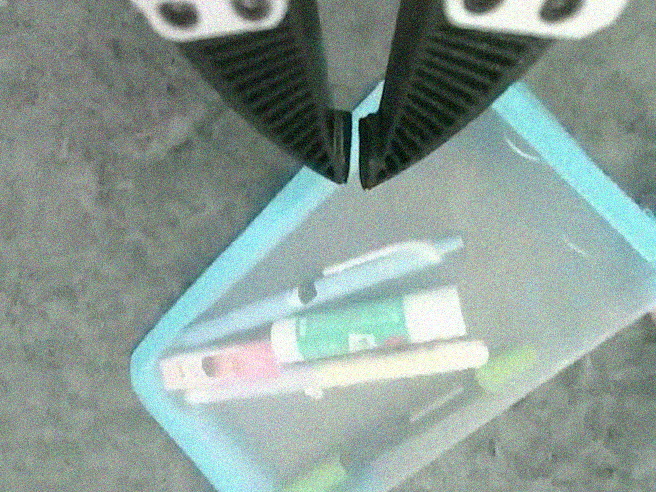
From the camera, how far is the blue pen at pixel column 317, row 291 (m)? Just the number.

0.215

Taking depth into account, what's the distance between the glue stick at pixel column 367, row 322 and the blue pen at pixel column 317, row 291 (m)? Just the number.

0.027

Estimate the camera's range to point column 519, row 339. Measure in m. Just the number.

0.203

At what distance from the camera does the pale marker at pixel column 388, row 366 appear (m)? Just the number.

0.213

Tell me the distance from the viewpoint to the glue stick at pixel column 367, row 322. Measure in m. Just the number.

0.206

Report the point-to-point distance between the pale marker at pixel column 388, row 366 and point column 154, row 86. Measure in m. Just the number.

0.165

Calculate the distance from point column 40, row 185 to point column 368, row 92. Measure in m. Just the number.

0.165

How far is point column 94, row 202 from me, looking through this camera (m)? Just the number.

0.226

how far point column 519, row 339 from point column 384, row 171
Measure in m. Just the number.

0.121

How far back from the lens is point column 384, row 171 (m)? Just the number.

0.125

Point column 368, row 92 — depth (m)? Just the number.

0.191

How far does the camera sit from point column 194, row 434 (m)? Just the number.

0.245

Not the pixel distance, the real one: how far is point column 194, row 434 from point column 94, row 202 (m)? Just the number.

0.130

